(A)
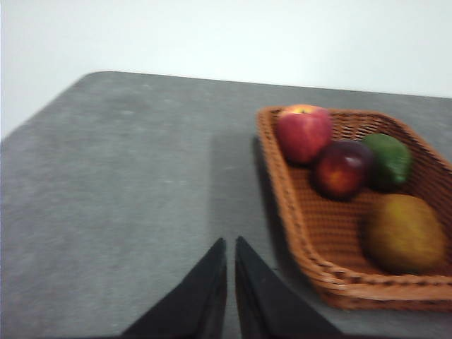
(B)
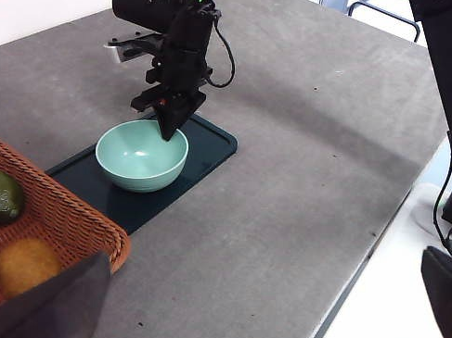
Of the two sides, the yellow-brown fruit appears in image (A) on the right.
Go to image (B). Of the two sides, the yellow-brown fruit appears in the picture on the left.
